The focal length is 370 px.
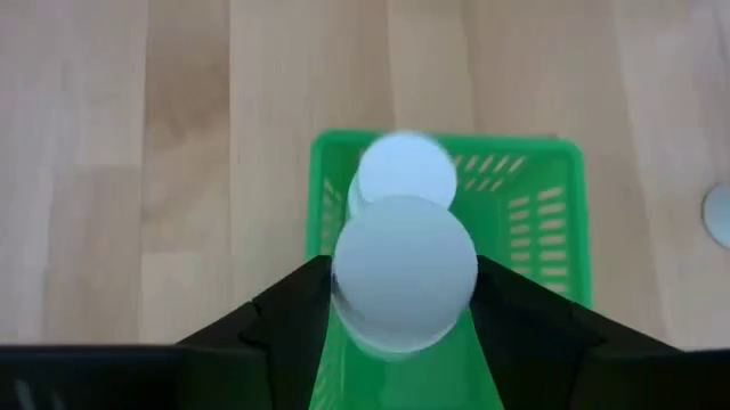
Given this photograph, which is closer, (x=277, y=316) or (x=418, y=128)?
(x=277, y=316)

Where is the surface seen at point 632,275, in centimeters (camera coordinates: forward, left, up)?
(19.8, -14.3, -3.6)

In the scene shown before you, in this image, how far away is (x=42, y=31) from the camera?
0.22 metres

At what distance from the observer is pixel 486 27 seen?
0.721ft

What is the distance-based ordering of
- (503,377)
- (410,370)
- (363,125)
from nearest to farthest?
1. (503,377)
2. (410,370)
3. (363,125)

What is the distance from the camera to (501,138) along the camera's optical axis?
15.7cm

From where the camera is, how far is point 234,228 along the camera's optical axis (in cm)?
20.0

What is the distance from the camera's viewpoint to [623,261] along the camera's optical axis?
7.85 inches

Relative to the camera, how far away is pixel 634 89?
0.21 meters

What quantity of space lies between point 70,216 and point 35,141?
49mm

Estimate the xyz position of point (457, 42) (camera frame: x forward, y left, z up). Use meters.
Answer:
(0.218, -0.053, 0.099)

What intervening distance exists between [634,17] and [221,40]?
25.0cm

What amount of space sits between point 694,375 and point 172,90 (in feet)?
0.80

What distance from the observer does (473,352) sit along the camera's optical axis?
190mm

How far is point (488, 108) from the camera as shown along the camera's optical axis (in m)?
0.21

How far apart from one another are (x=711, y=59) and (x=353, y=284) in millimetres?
269

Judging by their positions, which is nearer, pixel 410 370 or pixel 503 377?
pixel 503 377

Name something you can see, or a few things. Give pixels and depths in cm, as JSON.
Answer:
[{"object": "pill bottle", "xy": [404, 284], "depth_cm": 8.7}]
